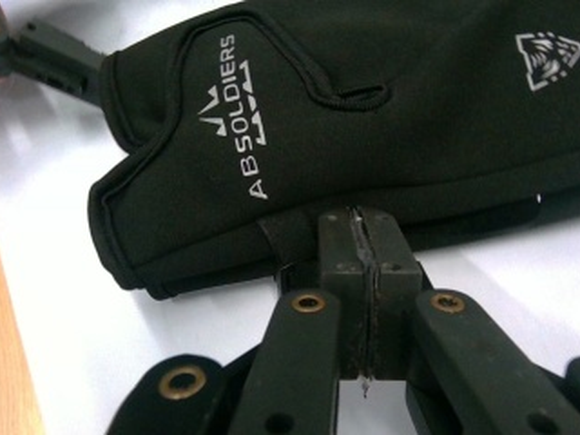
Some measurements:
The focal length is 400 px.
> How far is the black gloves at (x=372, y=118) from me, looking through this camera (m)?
~0.112m
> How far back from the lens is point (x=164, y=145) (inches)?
~5.1in
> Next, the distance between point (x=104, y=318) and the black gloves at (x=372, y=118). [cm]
~11.7cm
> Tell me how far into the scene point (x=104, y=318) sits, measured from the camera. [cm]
~14.7cm
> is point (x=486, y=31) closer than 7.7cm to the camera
No
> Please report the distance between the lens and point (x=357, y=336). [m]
~0.078m
